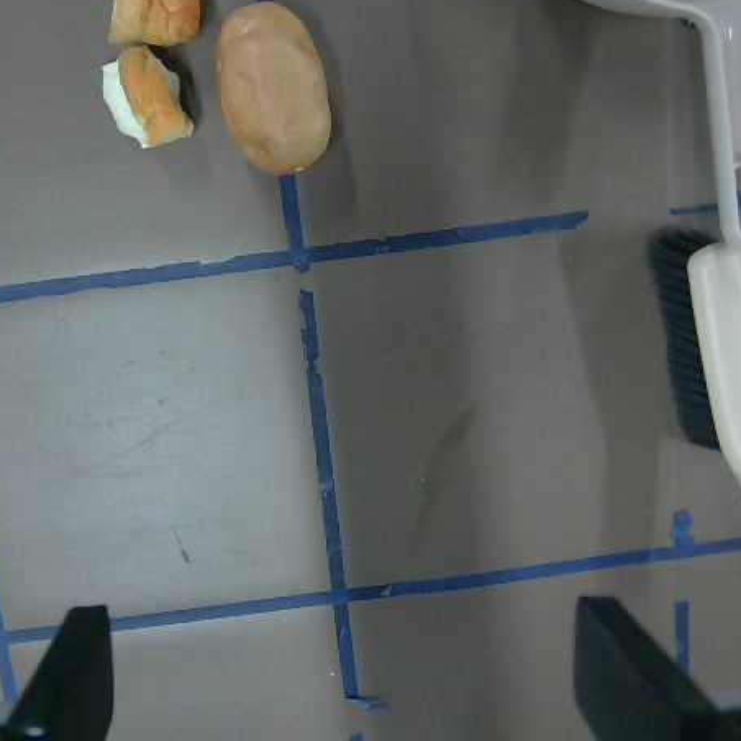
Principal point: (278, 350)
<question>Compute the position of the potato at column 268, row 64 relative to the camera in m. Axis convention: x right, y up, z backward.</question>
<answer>(-0.005, 0.151, -0.401)</answer>
